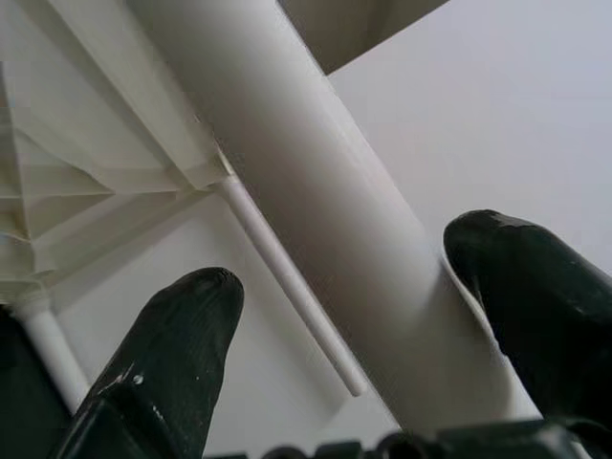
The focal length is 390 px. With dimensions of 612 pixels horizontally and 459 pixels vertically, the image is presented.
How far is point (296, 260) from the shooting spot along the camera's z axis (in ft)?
0.284

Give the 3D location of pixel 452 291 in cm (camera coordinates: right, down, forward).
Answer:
(3.3, 1.5, 8.6)

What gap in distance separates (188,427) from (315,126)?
0.205ft

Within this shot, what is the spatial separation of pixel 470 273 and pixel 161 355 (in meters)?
0.061

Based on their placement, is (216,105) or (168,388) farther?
(216,105)

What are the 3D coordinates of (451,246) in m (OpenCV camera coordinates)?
(0.032, 0.005, 0.085)

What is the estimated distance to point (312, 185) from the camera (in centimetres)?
8.3

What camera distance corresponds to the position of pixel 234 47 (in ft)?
0.270

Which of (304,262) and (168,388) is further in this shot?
(304,262)

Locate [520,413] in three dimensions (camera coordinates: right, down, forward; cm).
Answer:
(4.4, 3.9, 7.9)

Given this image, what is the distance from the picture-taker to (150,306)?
0.255ft

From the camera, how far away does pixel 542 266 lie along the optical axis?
0.066 m

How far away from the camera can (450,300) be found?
85mm

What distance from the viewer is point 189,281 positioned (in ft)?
0.275

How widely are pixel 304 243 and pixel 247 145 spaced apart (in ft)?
0.081

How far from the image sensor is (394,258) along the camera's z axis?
0.083 meters

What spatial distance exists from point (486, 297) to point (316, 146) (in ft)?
0.152

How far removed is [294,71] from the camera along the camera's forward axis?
3.35 inches
